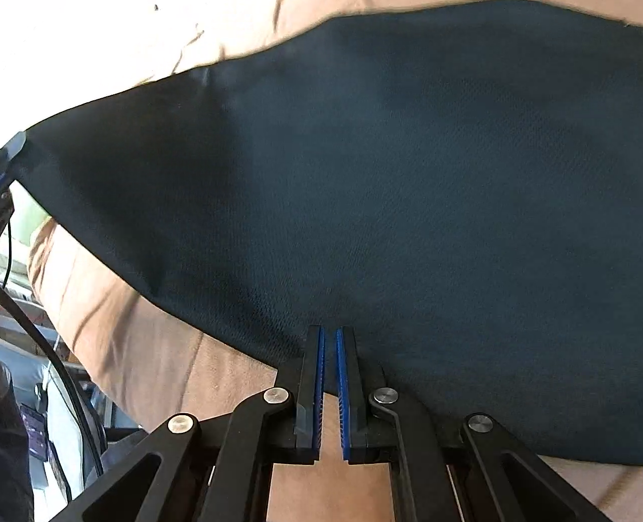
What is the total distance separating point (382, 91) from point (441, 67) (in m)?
0.046

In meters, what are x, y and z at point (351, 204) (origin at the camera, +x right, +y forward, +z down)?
(0.016, 0.167, -0.030)

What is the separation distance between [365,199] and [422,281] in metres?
0.053

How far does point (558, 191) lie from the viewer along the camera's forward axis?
0.419ft

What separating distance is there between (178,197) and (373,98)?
14.2cm

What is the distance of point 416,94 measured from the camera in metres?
0.176

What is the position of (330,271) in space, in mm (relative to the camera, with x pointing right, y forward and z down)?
(4, 159, 5)

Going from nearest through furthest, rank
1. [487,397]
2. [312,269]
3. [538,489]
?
[538,489], [487,397], [312,269]

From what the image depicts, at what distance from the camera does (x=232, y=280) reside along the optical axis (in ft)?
0.563

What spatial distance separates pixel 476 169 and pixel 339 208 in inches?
3.05

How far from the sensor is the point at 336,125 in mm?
185

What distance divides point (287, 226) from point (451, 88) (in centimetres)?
13.5

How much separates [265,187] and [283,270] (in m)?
0.055

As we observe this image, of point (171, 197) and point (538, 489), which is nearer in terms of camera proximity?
point (538, 489)

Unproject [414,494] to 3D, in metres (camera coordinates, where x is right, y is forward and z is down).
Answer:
(0.017, 0.045, 0.043)

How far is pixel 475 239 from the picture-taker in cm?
14.3

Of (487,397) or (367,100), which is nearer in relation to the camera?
(487,397)

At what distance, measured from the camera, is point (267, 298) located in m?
0.164

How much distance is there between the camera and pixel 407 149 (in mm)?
167

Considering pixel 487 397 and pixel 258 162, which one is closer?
pixel 487 397

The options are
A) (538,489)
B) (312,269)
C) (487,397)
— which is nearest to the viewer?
(538,489)

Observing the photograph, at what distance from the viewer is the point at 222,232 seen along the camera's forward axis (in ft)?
0.599

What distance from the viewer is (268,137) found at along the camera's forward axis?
19.8cm
